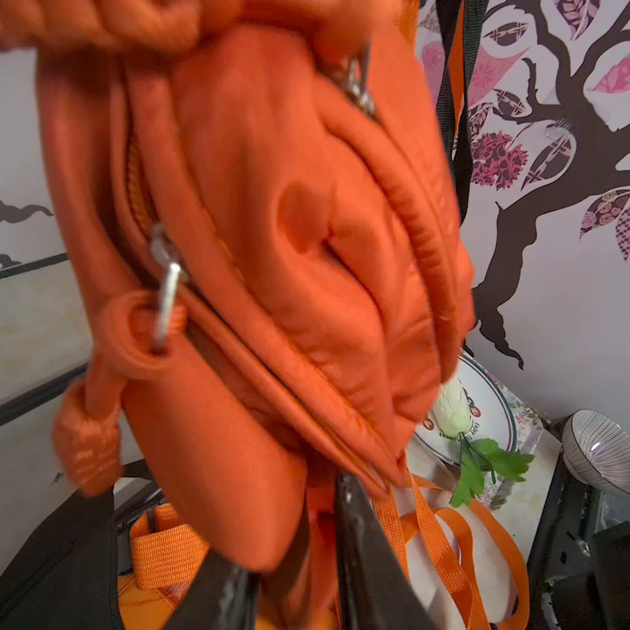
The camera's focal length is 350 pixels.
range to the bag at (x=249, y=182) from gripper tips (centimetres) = 7.8
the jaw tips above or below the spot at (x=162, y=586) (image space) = above
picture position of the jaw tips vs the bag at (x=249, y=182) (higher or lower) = lower
